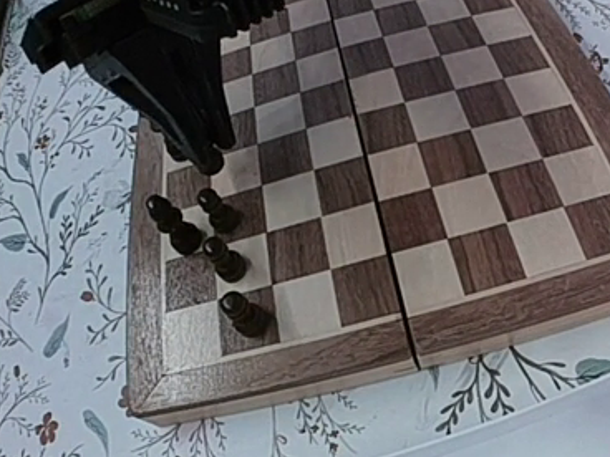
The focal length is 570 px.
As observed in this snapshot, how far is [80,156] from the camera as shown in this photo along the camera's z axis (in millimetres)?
408

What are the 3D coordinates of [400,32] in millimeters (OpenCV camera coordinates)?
(59, -125, 341)

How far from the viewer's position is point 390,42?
0.34 metres

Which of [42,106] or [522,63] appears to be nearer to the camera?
[522,63]

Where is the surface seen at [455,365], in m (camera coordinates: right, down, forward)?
(0.070, 0.065, 0.255)

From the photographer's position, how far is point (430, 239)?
263 millimetres

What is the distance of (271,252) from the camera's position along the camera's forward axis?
286mm

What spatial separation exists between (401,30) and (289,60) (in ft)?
0.25

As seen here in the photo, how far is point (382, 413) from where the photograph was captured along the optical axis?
0.25 meters

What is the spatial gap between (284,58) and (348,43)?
43 mm

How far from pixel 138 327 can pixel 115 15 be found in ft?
0.51

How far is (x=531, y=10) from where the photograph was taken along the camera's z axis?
32.3 cm

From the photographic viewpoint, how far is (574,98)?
0.28m

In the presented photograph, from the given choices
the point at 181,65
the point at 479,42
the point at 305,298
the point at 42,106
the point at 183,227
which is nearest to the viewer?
the point at 181,65

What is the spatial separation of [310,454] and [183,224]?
0.434 ft

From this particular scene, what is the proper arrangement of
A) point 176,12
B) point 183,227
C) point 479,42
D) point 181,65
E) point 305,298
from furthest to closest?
1. point 479,42
2. point 183,227
3. point 305,298
4. point 181,65
5. point 176,12

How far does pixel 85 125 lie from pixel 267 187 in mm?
205

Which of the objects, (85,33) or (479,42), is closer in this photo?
(85,33)

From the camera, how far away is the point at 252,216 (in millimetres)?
300

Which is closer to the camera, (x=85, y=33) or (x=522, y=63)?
(x=85, y=33)

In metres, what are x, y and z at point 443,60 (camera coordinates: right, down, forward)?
(0.081, -0.101, 0.320)

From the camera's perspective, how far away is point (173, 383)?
0.27 metres

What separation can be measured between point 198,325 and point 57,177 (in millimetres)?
205
